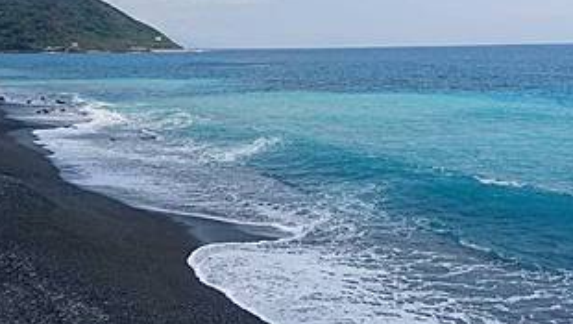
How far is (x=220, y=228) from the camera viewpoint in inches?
644

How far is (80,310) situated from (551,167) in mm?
17610

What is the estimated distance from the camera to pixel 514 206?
18360 mm

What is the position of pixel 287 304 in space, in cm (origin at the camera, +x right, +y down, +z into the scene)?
(2, 206, 1150)

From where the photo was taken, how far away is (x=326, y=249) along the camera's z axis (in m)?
14.8

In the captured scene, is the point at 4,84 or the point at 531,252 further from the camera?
the point at 4,84

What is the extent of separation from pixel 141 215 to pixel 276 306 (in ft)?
21.1

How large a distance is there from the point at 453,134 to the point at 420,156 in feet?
23.3

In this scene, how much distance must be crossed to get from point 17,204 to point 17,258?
447 cm

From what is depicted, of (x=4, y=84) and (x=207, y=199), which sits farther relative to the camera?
(x=4, y=84)

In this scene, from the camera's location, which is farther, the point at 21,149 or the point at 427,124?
the point at 427,124

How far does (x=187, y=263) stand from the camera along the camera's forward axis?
13492 millimetres

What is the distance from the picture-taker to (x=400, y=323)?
1084 centimetres

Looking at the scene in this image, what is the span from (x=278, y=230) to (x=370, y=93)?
152 ft

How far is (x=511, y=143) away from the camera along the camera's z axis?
3014 centimetres

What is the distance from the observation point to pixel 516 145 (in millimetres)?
29597

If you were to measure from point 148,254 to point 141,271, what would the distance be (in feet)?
3.59

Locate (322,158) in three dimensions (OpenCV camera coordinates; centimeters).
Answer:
(122, -13, 2631)

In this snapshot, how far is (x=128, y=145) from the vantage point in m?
29.5

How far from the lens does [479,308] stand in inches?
452

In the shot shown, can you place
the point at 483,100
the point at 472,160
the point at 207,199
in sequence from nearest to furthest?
the point at 207,199, the point at 472,160, the point at 483,100

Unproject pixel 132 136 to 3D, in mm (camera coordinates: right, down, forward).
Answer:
(-6396, -1085, 32664)

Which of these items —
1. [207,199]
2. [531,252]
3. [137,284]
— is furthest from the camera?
[207,199]
